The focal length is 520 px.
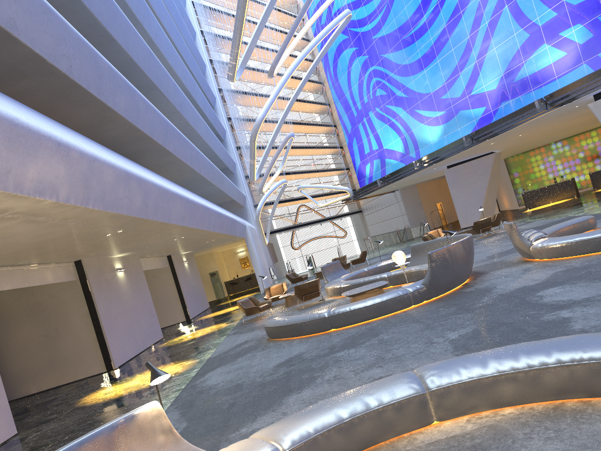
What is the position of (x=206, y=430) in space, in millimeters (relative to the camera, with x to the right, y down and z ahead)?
(-1175, 2344, 6528)

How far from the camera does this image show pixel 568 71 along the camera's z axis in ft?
68.5

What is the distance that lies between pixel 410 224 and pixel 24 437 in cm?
3964

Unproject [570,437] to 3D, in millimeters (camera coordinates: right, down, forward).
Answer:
(1911, 1378, 3686)

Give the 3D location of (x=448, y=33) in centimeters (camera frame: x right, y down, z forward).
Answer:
(763, -1081, 2678)

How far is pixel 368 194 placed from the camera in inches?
1572

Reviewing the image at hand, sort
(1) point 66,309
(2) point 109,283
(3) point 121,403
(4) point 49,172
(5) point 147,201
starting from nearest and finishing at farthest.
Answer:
(4) point 49,172 < (3) point 121,403 < (5) point 147,201 < (1) point 66,309 < (2) point 109,283

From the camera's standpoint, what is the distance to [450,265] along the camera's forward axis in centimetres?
1093

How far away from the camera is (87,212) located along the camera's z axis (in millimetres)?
8693

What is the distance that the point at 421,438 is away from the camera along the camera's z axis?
14.5ft

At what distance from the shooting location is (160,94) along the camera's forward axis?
20.4 meters

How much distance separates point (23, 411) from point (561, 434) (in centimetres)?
1270

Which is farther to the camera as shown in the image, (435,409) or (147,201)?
(147,201)

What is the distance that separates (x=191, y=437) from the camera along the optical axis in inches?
253

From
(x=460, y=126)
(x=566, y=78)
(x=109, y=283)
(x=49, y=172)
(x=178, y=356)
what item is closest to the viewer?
(x=49, y=172)

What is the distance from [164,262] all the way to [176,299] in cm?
203

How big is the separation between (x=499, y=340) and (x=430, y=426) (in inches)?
94.3

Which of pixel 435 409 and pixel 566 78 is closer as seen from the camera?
pixel 435 409

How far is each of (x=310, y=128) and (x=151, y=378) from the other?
5442 cm

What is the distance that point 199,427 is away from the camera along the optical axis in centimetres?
673

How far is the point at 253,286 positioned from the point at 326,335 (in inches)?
1126

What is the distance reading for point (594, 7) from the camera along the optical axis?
19116 millimetres

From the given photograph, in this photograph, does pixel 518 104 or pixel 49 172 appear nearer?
pixel 49 172
